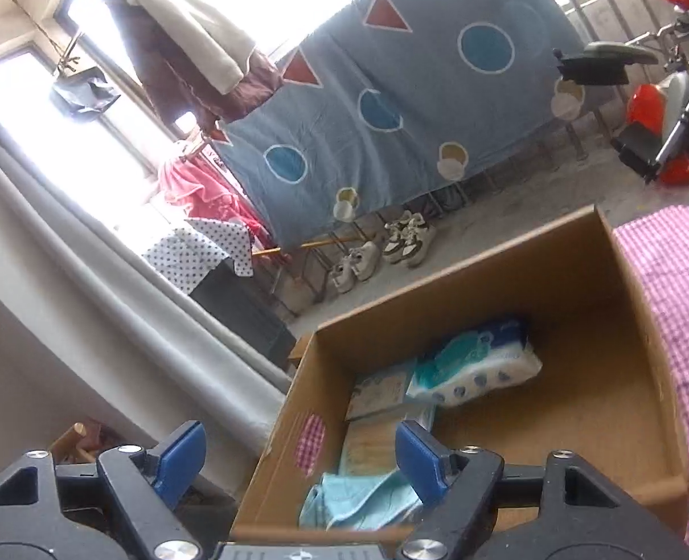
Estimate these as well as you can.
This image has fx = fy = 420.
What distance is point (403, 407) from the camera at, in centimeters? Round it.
45 centimeters
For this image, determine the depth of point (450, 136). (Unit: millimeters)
1625 millimeters
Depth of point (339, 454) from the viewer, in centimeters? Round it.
48 centimeters
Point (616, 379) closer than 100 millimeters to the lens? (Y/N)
N
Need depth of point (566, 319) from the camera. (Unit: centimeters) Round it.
41 centimeters
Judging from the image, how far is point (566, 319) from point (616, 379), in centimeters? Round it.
10 centimeters
